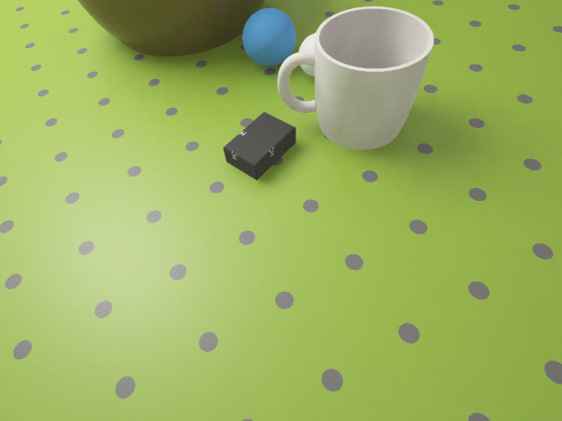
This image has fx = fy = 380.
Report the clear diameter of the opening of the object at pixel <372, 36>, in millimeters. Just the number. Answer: 81
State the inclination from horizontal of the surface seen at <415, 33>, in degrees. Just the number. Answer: 90
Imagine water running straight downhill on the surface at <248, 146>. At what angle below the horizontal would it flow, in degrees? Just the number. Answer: 0
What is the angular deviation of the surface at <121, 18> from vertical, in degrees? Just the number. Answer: 13
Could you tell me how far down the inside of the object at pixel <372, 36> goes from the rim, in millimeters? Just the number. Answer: 83
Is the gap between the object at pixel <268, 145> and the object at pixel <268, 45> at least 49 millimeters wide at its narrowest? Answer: yep
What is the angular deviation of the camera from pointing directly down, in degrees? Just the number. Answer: 34
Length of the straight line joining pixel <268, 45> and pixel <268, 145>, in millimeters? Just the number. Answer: 124
